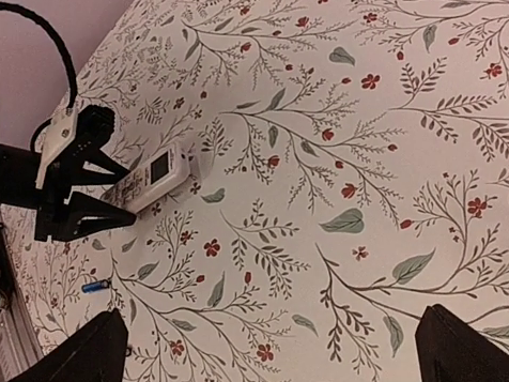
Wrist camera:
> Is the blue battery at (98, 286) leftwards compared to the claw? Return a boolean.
true
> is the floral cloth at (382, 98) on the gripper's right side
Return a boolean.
true
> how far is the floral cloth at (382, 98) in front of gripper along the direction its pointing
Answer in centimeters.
approx. 21.8cm
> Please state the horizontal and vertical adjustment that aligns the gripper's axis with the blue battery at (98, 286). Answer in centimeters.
left by 18.6cm, down by 20.4cm
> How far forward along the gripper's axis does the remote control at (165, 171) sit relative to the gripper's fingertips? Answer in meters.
approx. 0.233m
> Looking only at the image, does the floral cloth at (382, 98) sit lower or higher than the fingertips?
higher
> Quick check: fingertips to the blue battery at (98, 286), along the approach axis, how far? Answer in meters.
approx. 0.198m
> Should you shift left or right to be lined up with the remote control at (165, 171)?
left
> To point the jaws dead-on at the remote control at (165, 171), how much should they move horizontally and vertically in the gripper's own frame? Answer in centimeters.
left by 9.5cm, down by 7.6cm
